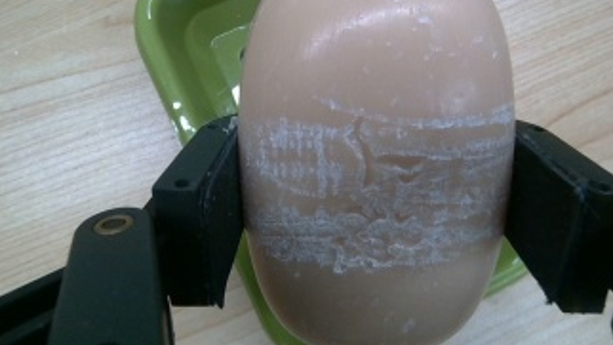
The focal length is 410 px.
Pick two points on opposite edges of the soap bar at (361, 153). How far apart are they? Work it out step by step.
Real size ≈ 4.8 cm
Opposite edges: (240, 153), (511, 153)
Size in pixels = 511 - 240 = 271 px
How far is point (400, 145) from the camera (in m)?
0.07
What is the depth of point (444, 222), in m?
0.07
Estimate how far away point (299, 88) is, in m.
0.07
